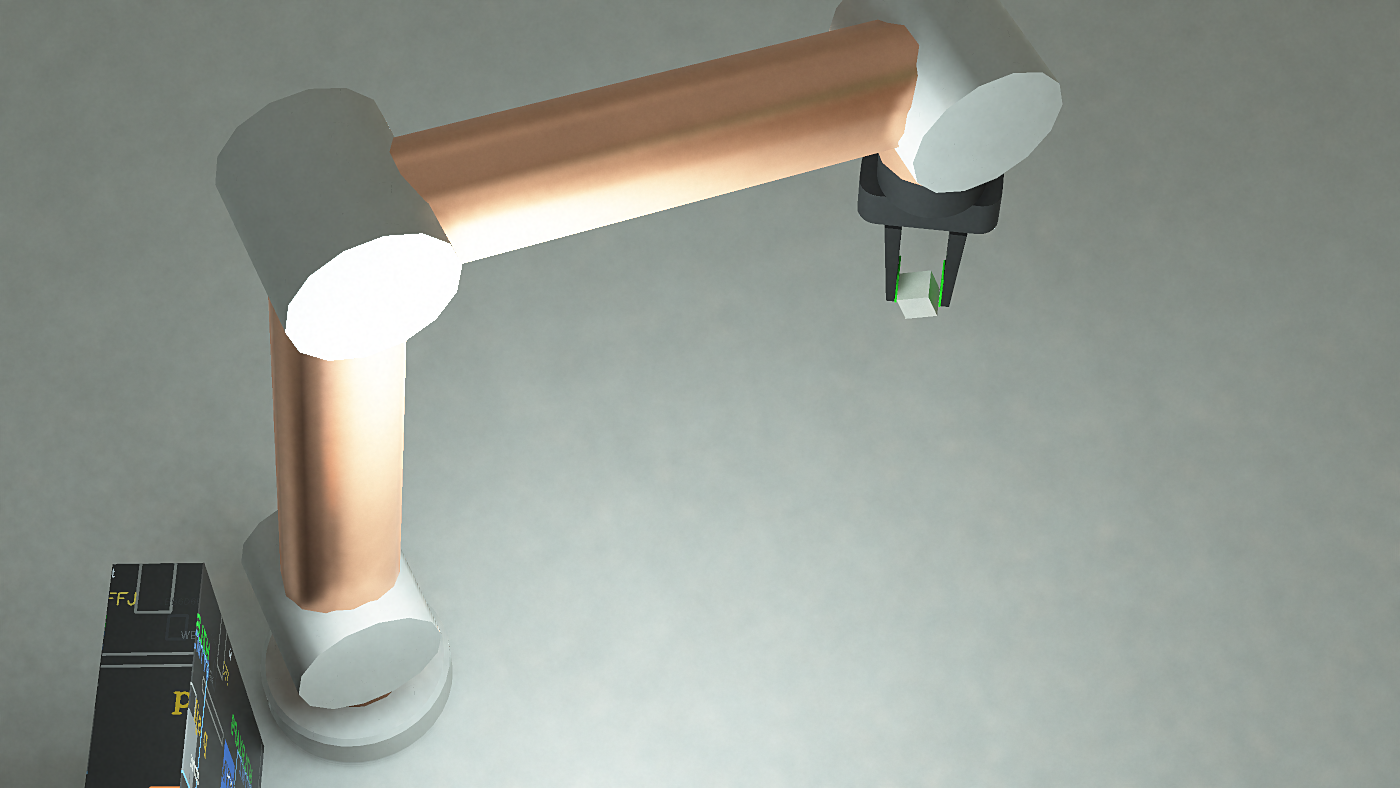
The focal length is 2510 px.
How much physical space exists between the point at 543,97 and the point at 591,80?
4.5 centimetres

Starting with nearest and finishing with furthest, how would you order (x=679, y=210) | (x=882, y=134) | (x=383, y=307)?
(x=383, y=307), (x=882, y=134), (x=679, y=210)

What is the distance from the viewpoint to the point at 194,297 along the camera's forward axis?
2.06m

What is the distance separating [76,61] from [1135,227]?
924mm

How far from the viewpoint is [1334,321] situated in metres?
2.05

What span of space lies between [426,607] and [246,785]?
0.590ft

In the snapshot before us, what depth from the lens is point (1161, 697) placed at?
186.6 cm

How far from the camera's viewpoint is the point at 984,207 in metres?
1.66

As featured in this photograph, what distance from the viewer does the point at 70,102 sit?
85.34 inches

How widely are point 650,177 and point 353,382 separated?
0.703ft

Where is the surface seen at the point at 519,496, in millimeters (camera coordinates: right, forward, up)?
(-140, 1957, -80)

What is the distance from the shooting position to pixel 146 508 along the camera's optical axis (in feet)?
6.39

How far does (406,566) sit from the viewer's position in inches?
69.24

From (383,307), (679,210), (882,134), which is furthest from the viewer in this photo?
(679,210)

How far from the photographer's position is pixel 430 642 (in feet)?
5.74

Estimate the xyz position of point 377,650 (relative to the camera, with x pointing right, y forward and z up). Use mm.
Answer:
(-221, 1725, -176)

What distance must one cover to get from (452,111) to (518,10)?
127 millimetres

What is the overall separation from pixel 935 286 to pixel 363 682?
1.611ft

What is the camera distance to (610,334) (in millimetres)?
2040

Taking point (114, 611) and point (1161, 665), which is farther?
point (1161, 665)

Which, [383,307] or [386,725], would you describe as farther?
[386,725]

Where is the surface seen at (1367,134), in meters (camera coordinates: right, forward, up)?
(0.573, 2.158, 0.223)

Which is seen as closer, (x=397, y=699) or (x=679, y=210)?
(x=397, y=699)
